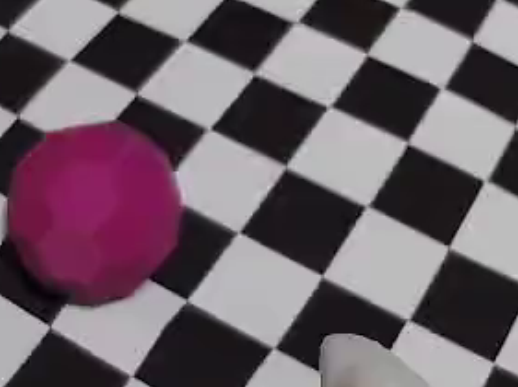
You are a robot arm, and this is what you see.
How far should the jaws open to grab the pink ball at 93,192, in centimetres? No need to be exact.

3 cm wide.

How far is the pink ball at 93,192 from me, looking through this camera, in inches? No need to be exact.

About 7 in from the camera.

